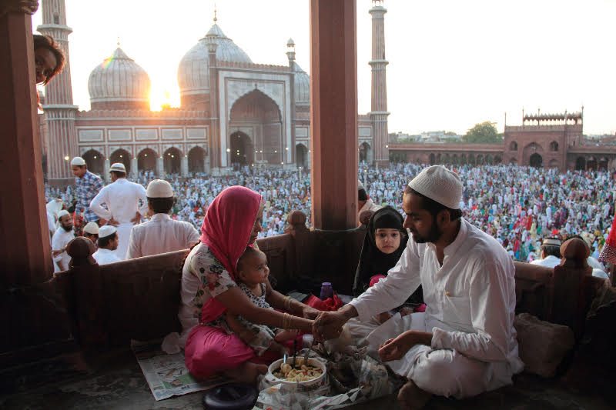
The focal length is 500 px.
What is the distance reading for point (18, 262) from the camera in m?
1.92

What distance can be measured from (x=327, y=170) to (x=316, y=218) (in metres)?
0.30

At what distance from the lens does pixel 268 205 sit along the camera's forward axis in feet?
39.6

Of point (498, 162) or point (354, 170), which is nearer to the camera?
point (354, 170)

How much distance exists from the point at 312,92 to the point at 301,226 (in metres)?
0.81

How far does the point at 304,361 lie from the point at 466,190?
42.8 ft

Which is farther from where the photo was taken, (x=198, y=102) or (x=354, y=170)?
(x=198, y=102)

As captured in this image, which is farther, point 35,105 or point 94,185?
point 94,185

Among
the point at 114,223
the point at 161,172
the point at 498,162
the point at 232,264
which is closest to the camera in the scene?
the point at 232,264

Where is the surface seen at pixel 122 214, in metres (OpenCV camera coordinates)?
(-1.32, 0.07, 3.53)

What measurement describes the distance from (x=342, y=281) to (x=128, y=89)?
755 inches

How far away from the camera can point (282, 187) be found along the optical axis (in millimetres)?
15320

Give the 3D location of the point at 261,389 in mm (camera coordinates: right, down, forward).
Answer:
(-162, 643, 1729)

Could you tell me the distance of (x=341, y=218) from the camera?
2977mm

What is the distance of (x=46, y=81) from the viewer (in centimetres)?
228

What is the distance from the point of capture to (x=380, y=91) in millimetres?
21453

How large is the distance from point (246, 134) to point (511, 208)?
44.3ft

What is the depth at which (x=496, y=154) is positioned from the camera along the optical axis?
78.4 feet

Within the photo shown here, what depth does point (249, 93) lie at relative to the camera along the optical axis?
20406 millimetres

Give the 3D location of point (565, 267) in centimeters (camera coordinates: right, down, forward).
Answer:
(96, 23, 186)

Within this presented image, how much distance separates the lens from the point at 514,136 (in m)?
22.5

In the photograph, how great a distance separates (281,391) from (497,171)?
57.3 feet

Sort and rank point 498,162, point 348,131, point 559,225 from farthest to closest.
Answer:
point 498,162 → point 559,225 → point 348,131
